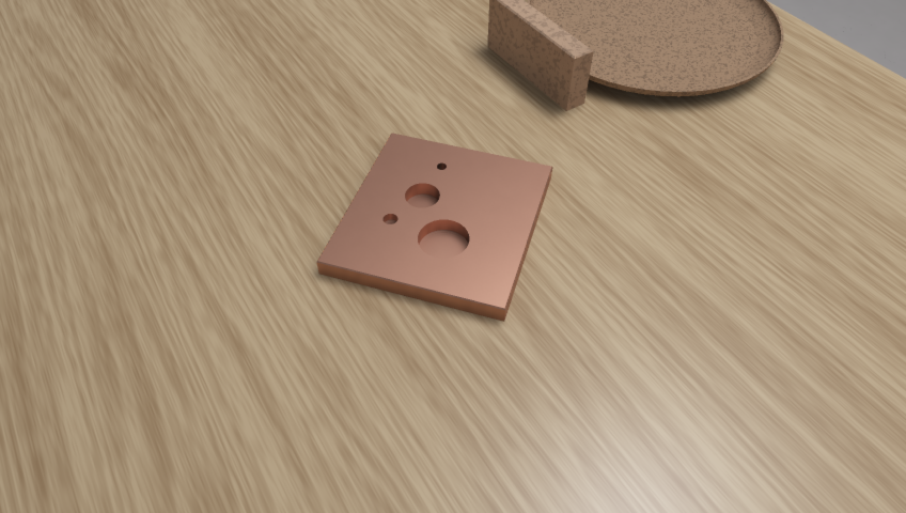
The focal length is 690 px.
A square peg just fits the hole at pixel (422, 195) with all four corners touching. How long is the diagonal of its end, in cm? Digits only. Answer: 1.6
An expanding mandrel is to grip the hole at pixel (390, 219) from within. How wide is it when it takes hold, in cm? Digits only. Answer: 0.7
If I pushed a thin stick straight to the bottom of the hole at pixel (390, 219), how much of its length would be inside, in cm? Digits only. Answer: 0.4
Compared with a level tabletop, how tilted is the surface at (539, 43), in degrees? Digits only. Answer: 90
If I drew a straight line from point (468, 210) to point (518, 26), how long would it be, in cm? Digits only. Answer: 12.4
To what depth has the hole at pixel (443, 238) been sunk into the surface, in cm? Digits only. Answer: 0.7
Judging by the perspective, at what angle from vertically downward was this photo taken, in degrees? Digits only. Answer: 40
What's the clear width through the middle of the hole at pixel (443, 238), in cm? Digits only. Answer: 2.3
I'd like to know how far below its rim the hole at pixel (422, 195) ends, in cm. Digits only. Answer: 0.7
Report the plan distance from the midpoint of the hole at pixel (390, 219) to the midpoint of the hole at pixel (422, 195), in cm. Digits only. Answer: 2.0
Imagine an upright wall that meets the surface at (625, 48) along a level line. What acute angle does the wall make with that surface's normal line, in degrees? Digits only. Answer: 0
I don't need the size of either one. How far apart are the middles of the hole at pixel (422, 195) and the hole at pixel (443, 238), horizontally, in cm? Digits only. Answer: 2.8
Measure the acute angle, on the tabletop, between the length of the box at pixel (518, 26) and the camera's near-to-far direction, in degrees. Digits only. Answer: 33
